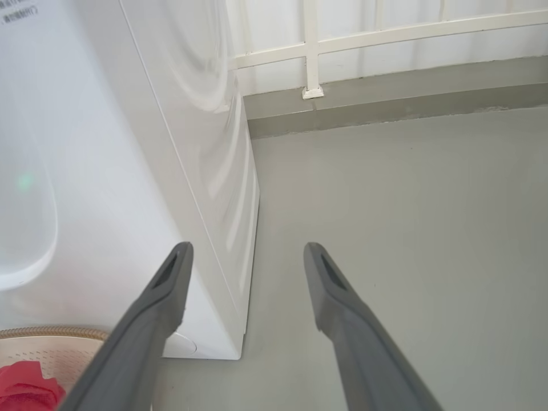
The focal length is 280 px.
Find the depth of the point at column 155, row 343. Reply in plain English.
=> The camera sees the point at column 155, row 343 at a depth of 0.068 m.
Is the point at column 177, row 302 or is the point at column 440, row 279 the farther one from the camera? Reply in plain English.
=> Between the point at column 177, row 302 and the point at column 440, row 279, the greater distance from the camera belongs to the point at column 440, row 279.
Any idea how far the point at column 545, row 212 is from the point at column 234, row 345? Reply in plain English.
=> Taking depth into account, the point at column 545, row 212 and the point at column 234, row 345 are 0.650 m apart.
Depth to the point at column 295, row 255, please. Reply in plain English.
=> Measured from the camera, the point at column 295, row 255 is 0.591 m away.
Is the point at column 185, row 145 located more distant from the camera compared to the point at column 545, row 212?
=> No.
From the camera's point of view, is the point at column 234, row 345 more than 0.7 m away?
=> No.
